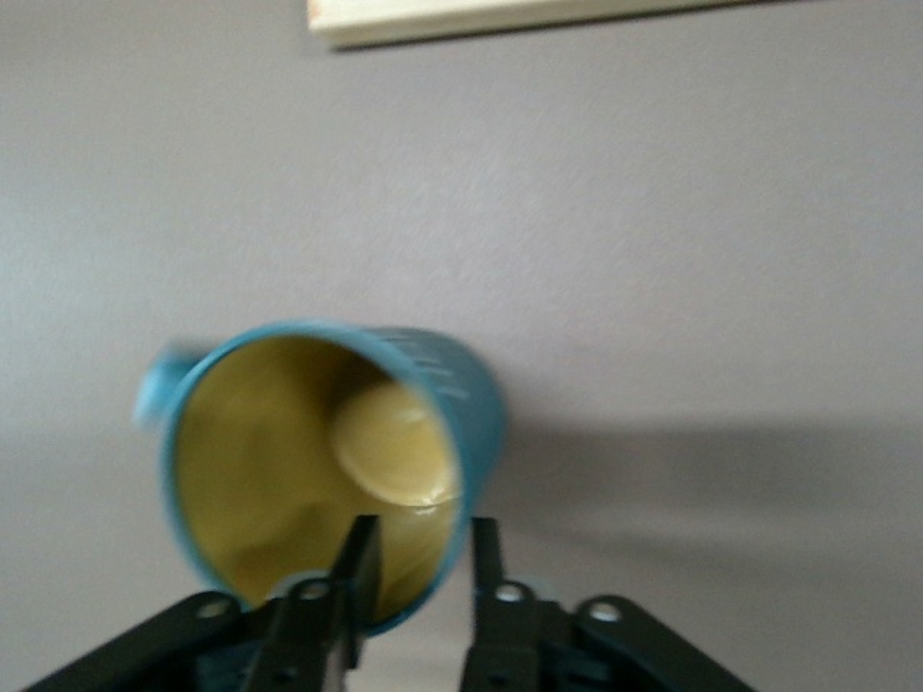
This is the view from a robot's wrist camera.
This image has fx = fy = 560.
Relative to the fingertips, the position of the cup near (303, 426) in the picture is higher.
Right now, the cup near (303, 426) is 73 millimeters from the gripper tips.
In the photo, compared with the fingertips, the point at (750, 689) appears lower.
